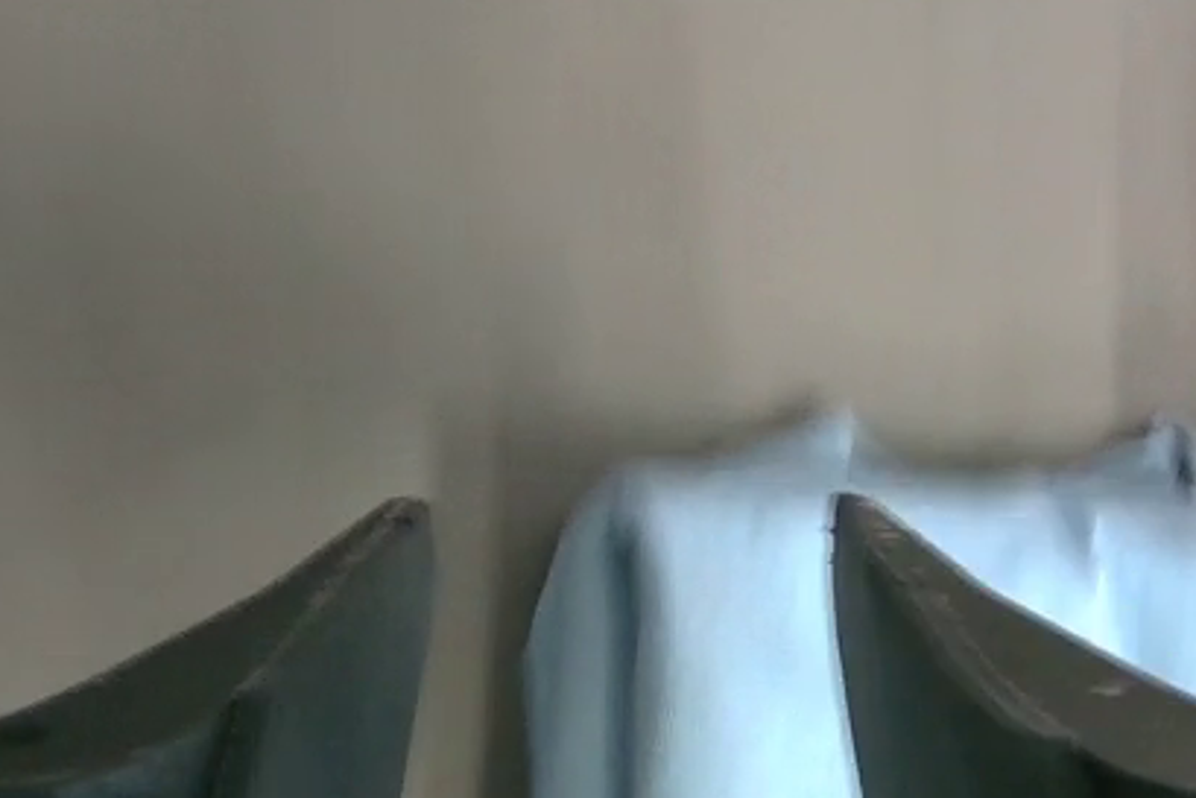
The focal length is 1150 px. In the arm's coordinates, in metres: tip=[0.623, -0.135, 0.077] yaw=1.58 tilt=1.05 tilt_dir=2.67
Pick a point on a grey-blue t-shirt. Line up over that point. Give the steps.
Grey-blue t-shirt: at (694, 787)
Spot straight below the gripper: (456, 498)
Offset right in the image ≈ 0.027 m
Offset up in the image ≈ -0.045 m
Image right, in the arm's axes = (cos(yaw), sin(yaw)) = (cos(1.58), sin(1.58)) = (-0.009, 1.000)
Image up, in the arm's axes = (-sin(yaw), cos(yaw)) = (-1.000, -0.009)
Move = offset right · image right + offset up · image up = 0.027 · (-0.009, 1.000) + (-0.045) · (-1.000, -0.009) = (0.045, 0.027) m
Target = tip + move = (0.623, -0.135) + (0.045, 0.027) = (0.668, -0.108) m
Distance to move = √(0.045² + 0.027²) = 0.052 m
Already lined up (within 0.02 m)? 0.052 ≥ 0.02, so no
